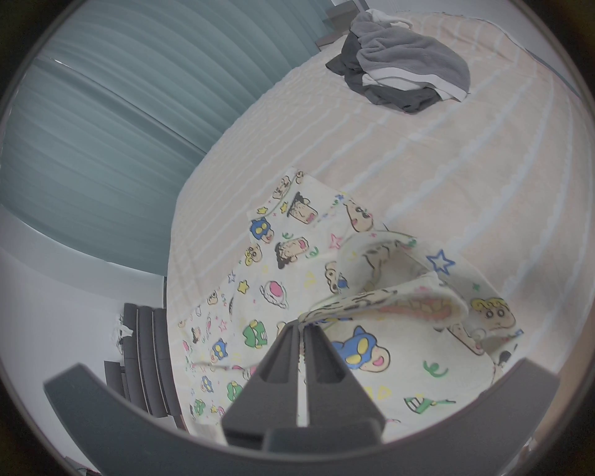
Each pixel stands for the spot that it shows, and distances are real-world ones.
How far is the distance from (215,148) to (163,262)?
1.703 m

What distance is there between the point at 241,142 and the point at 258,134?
123mm

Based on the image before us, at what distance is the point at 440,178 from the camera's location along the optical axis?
15.7cm

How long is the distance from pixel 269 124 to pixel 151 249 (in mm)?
1930

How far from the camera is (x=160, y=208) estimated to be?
1.218 meters

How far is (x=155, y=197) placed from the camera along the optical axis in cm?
112.5

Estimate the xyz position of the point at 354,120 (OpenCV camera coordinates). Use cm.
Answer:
(11.7, -24.1, 27.3)

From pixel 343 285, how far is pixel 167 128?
4.771 feet

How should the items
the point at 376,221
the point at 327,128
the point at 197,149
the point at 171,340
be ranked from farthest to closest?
1. the point at 197,149
2. the point at 171,340
3. the point at 327,128
4. the point at 376,221

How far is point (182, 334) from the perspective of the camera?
344 millimetres

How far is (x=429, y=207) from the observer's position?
0.159m

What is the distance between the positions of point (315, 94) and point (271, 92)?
19.59 inches

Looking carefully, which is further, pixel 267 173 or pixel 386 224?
pixel 267 173

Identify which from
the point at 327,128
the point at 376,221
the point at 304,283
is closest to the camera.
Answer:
the point at 376,221

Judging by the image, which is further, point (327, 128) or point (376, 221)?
point (327, 128)

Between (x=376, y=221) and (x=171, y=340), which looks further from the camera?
(x=171, y=340)

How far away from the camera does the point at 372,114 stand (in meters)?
0.249

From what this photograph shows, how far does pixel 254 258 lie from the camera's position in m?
0.286

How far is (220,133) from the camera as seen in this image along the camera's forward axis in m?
1.039

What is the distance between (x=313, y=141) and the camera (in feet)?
1.052

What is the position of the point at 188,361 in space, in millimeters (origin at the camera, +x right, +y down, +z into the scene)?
(-308, 349, 328)

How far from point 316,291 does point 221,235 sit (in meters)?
0.317

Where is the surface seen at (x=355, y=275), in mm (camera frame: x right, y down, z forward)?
(58, 38, 152)
